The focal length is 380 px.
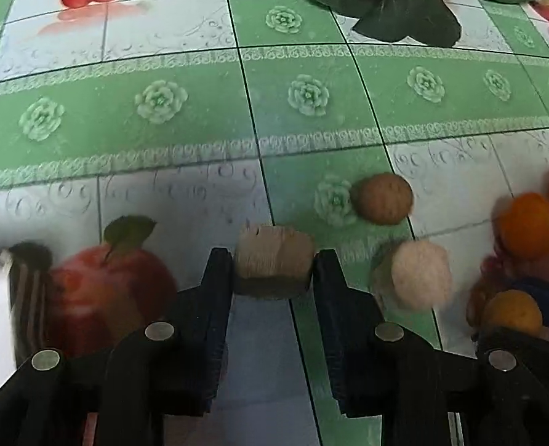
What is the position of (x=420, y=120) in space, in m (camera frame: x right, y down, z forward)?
(0.073, -0.050, 0.175)

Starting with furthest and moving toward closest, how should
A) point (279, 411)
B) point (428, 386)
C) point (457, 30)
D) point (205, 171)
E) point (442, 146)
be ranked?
point (457, 30) > point (442, 146) > point (205, 171) > point (279, 411) > point (428, 386)

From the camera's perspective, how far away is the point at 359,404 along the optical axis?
7.3 centimetres

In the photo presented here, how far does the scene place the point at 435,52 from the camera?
0.634 feet

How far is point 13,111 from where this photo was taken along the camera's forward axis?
0.145m

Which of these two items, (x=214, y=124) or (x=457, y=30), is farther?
(x=457, y=30)

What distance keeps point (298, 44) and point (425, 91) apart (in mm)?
73

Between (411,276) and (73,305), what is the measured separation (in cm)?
12.6

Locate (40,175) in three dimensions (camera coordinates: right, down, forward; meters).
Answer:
(-0.100, -0.018, 0.140)

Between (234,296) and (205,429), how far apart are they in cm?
5.3

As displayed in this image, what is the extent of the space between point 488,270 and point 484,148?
0.066m

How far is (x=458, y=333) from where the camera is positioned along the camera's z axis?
0.483 ft

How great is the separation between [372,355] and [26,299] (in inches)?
4.09

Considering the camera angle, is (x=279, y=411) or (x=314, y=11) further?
(x=314, y=11)

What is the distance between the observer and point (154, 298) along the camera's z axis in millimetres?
135

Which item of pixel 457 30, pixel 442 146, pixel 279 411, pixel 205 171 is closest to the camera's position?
pixel 279 411

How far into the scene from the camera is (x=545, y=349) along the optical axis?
9.5 centimetres

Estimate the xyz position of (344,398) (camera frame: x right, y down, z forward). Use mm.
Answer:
(15, 37, 73)

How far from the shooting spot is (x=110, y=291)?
0.133m

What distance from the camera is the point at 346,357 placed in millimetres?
79

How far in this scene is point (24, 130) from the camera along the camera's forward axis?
0.471 ft

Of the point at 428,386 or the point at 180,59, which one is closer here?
the point at 428,386

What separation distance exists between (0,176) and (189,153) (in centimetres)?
8.9
